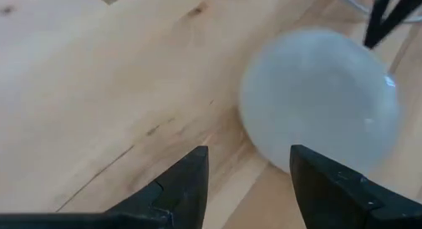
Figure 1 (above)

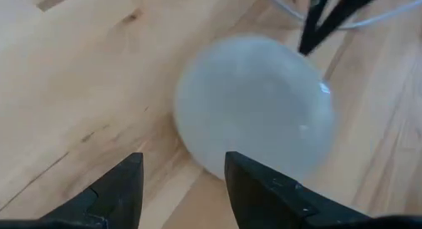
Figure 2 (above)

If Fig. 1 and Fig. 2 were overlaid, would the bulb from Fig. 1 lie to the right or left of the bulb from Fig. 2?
right
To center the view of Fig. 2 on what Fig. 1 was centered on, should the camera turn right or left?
left
